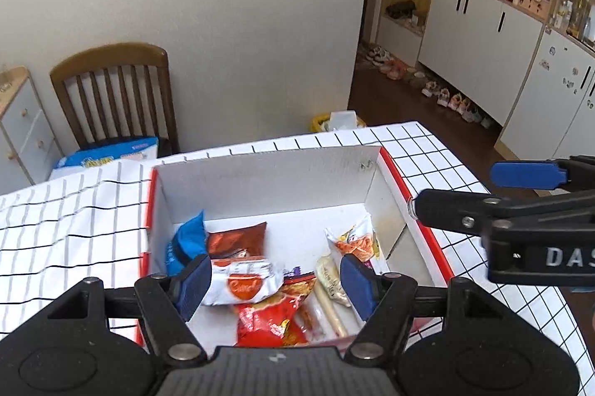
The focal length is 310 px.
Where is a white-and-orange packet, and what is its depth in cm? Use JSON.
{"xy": [240, 283], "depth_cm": 25.6}
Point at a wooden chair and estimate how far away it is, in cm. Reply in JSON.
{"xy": [114, 96], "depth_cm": 96.2}
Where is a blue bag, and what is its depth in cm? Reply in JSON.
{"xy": [186, 237], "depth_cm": 32.6}
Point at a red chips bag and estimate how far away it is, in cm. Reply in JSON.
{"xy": [269, 318], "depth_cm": 26.0}
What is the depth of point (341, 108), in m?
1.39
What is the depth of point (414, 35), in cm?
222.2
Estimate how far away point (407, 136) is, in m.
0.56
